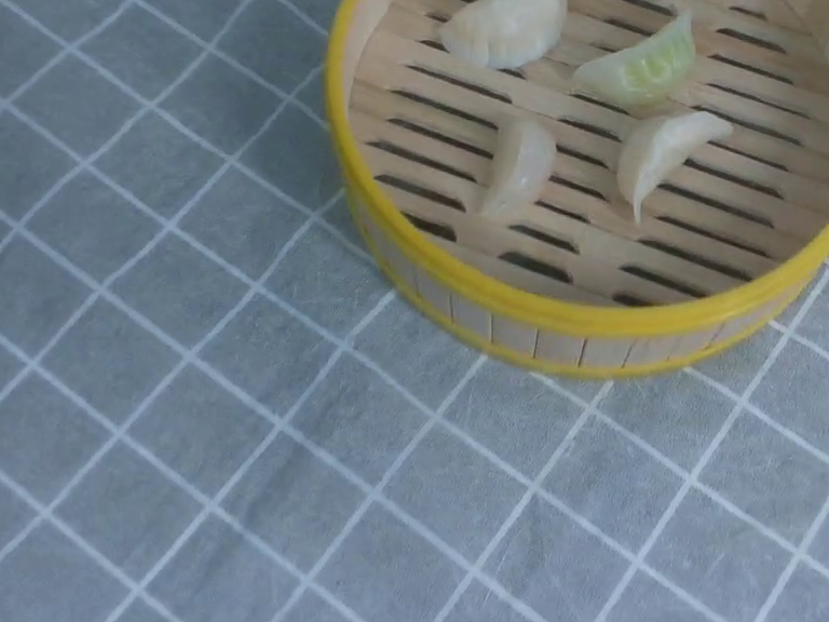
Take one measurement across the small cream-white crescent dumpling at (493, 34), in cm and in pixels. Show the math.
True size ≈ 5.3 cm
Edges: (451, 53), (566, 4)
Apparent size = √((566 − 451)² + (53 − 4)²) = 125 px
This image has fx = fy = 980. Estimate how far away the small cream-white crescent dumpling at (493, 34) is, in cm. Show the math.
Distance from the camera = focal length × true size ÷ apparent size = 980 × 5.3 ÷ 125 = 41.6 cm
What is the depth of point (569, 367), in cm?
38.8
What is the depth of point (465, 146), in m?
0.41
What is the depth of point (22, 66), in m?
0.45
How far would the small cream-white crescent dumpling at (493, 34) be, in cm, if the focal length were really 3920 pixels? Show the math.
Distance from the camera = focal length × true size ÷ apparent size = 3920 × 5.3 ÷ 125 = 166.2 cm
